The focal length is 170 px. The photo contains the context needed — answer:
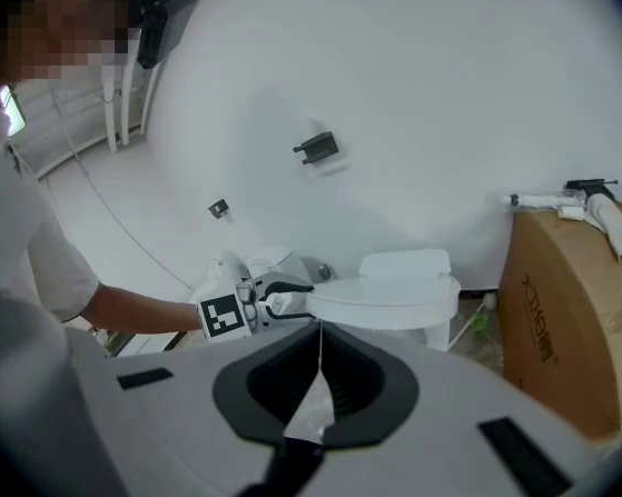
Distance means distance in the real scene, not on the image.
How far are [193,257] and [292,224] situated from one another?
1905 mm

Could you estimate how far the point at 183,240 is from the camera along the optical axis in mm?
2077

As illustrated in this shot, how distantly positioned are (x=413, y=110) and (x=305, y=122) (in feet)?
1.45

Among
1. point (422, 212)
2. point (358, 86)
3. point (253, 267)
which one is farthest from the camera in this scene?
point (253, 267)

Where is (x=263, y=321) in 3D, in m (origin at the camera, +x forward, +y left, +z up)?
(0.269, 0.081, -0.124)

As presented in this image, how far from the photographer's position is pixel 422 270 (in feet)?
1.97

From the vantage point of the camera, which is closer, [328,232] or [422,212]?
[422,212]

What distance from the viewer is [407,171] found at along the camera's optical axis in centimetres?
59.8

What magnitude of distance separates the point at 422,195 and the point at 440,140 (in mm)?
238

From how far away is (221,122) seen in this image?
2.878ft

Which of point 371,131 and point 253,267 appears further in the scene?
point 253,267

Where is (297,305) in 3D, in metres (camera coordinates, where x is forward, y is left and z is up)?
(1.067, 0.088, -0.369)

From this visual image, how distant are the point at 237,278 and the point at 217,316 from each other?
1748 mm

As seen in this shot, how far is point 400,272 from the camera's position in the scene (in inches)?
25.65

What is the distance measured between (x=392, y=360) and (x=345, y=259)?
1.05 m

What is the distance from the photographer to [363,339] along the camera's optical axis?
3.28 inches

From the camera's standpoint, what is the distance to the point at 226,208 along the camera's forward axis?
4.723ft

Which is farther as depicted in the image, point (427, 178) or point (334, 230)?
point (334, 230)

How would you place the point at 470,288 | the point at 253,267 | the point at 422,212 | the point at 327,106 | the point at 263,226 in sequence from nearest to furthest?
the point at 327,106 → the point at 422,212 → the point at 470,288 → the point at 253,267 → the point at 263,226

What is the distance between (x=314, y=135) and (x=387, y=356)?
78.4 centimetres

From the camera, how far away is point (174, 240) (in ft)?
6.52

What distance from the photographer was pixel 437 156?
0.50 meters

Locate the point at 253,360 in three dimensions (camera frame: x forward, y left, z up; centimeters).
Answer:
(6.5, 2.6, -4.9)
